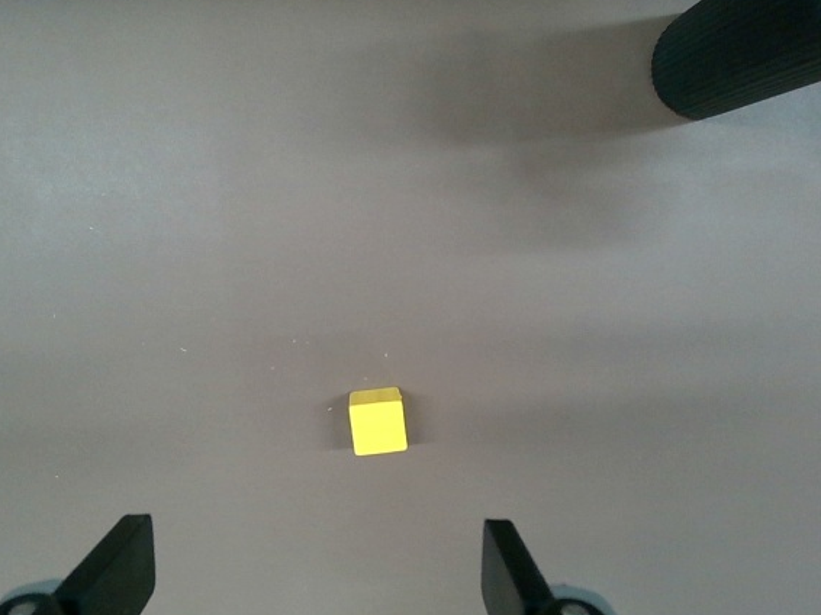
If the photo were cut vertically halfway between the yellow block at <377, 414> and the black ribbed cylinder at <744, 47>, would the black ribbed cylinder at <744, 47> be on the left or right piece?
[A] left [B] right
[B]
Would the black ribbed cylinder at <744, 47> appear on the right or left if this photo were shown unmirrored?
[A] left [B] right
[B]
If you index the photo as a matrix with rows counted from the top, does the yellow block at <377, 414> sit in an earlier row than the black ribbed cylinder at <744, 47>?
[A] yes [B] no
[B]
